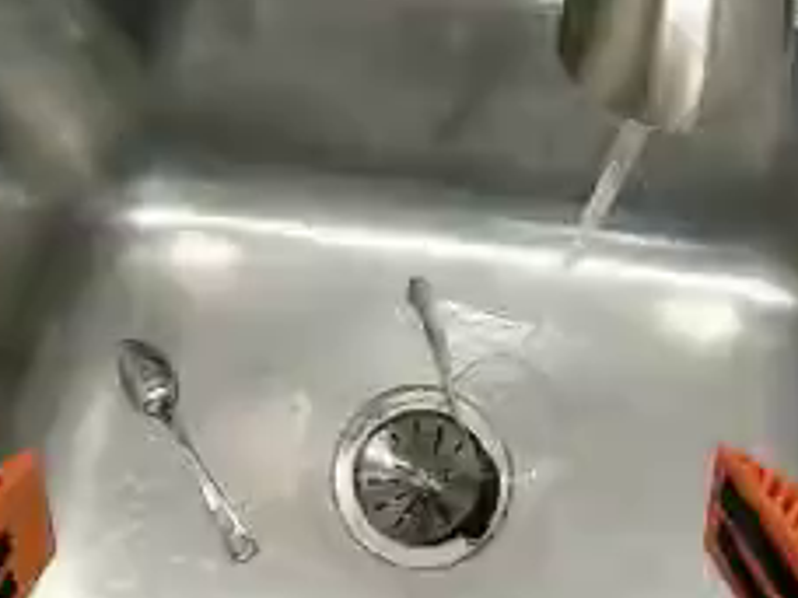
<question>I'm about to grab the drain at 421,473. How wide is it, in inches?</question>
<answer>4.4 in.</answer>
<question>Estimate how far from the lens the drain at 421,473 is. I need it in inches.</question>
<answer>20.9 in.</answer>
